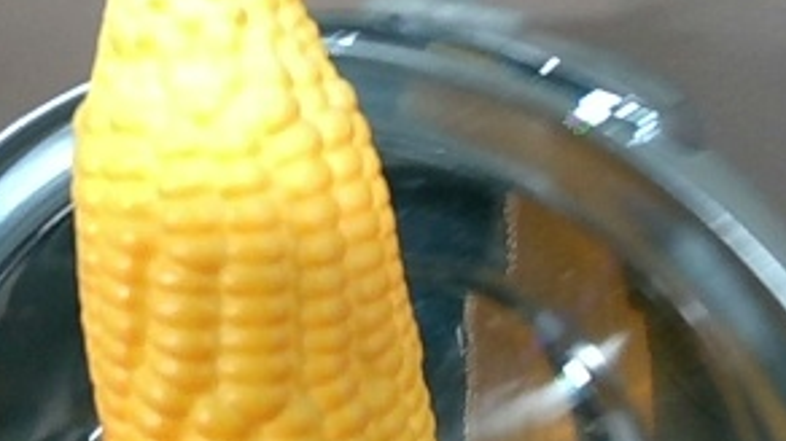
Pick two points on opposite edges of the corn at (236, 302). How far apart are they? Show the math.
Actual size ≈ 4.1 cm
Edges: (84, 324), (404, 279)
Apparent size = √((404 − 84)² + (324 − 279)²) = 323 px
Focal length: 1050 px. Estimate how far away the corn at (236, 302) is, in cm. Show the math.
Depth = focal length × actual size ÷ apparent size = 1050 × 4.1 ÷ 323 = 13.3 cm
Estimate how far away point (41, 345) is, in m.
0.193
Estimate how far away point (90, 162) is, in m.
0.125
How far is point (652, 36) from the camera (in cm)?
30.3
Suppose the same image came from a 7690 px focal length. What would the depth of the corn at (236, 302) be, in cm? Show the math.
Depth = focal length × actual size ÷ apparent size = 7690 × 4.1 ÷ 323 = 97.6 cm
